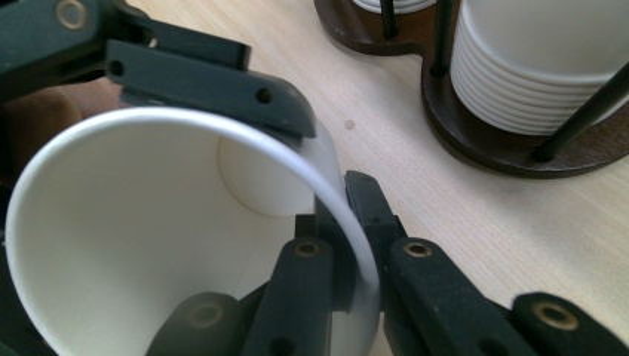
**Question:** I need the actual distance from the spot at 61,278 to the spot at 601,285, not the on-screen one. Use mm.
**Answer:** I get 187 mm.

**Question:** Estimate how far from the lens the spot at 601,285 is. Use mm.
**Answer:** I'd estimate 132 mm.

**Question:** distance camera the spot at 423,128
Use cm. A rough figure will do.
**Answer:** 17 cm.

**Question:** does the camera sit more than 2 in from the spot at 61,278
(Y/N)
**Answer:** Y

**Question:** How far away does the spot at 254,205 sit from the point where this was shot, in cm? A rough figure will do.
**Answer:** About 14 cm.

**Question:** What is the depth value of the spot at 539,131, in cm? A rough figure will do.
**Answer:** The depth is 14 cm.

